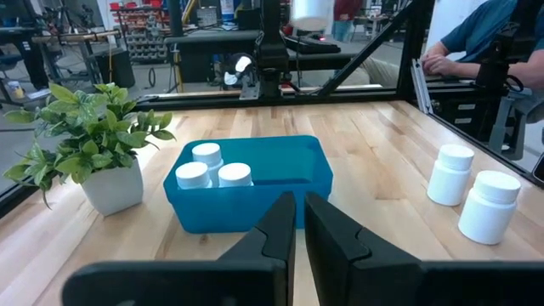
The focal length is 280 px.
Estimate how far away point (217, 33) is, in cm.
117.9
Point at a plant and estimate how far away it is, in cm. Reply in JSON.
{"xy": [106, 135], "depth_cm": 30.0}
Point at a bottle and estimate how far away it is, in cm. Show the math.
Pixel: (490, 204)
Endpoints: (477, 241), (502, 173)
Span in pixels = √((502 - 477)² + (241 - 173)²) = 72 px
Physical span ≈ 7.8 cm
Distance = focal length · physical span / span in pixels = 280 · 7.8 / 72 = 30.3 cm
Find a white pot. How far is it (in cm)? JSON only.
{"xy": [112, 186], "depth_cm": 34.1}
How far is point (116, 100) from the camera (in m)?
0.340
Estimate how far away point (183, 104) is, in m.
0.773
